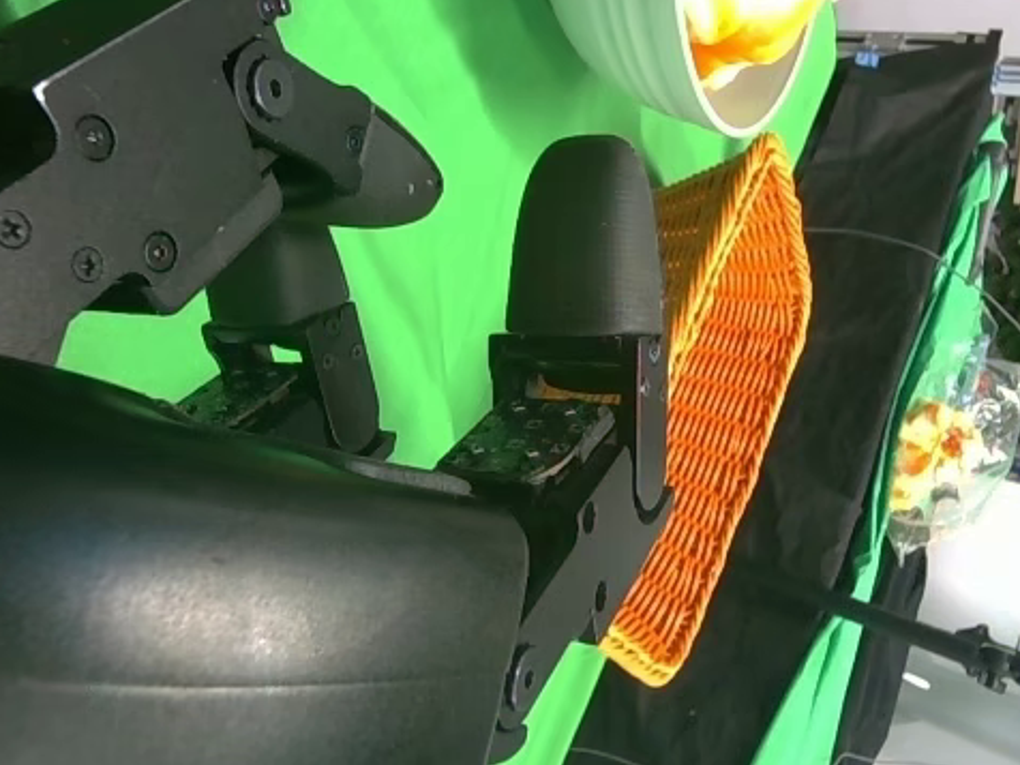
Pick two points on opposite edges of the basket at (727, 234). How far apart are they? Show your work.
True size ≈ 30.2 cm
Edges: (684, 658), (745, 152)
Size in the image = sqrt((745 - 684)^2 + (658 - 152)^2) = 510 px
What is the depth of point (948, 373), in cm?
103.3
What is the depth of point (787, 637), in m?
0.913
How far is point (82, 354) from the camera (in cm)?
23.4
